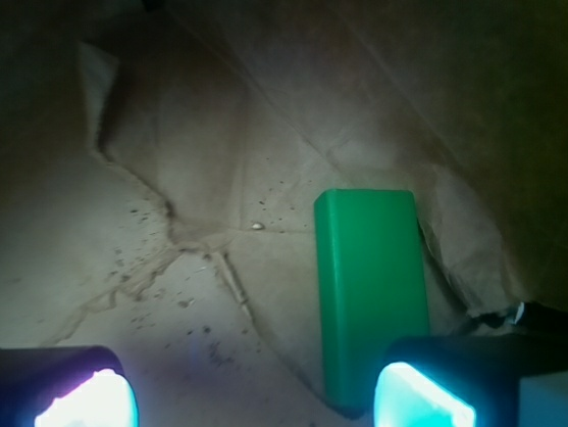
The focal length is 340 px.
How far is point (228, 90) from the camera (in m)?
0.123
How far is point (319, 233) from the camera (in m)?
0.113
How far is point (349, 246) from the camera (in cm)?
10.4
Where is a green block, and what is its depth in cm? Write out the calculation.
Pixel: (370, 271)
Endpoints: (320, 302), (425, 296)
Span in the image = sqrt((425 - 320)^2 + (302 - 296)^2) = 105 px
Physical span ≈ 3.2 cm
Distance from the camera = focal length * physical span / span in the image = 340 * 3.2 / 105 = 10.4 cm
